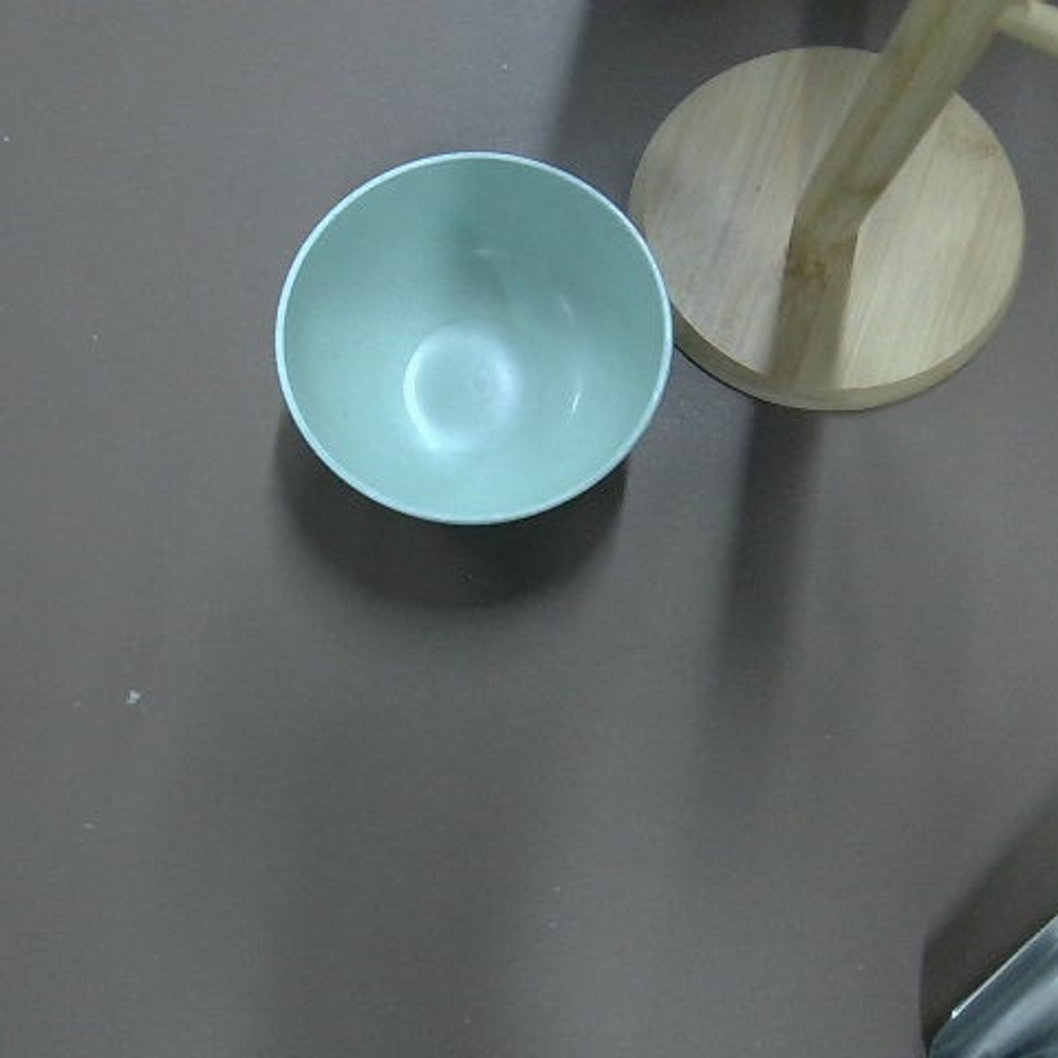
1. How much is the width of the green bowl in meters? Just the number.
0.132
